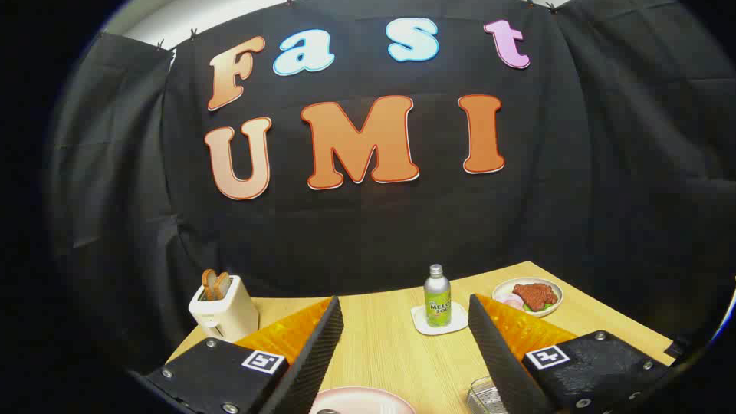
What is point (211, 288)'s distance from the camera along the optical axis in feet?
1.65

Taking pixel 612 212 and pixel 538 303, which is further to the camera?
pixel 612 212

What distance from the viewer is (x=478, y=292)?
25.55 inches

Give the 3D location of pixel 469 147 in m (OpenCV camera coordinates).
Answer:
(0.334, -0.227, 0.764)

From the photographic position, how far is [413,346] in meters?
0.48

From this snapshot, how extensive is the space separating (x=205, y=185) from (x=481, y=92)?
1093mm

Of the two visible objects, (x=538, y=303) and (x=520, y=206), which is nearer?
(x=538, y=303)

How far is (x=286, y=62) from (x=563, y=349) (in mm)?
1007

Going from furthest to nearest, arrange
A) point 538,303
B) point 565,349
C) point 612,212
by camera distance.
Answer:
point 612,212 → point 538,303 → point 565,349

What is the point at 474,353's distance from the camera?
1.362 ft

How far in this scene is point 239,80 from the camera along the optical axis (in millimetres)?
745

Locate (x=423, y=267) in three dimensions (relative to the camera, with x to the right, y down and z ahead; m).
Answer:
(0.190, 0.248, 0.846)

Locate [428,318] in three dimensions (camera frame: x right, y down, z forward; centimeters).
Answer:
(13.5, 31.2, 54.1)

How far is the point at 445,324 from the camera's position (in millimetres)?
525

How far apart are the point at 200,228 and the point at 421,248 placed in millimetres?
870

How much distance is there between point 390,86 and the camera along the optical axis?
734 mm

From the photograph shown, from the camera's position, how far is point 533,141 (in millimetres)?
750

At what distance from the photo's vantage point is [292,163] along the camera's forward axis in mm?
793

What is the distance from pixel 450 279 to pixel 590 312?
1.739 ft

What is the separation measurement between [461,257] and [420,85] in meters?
0.70

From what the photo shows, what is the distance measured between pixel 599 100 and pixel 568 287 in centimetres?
88.2

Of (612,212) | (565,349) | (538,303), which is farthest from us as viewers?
(612,212)
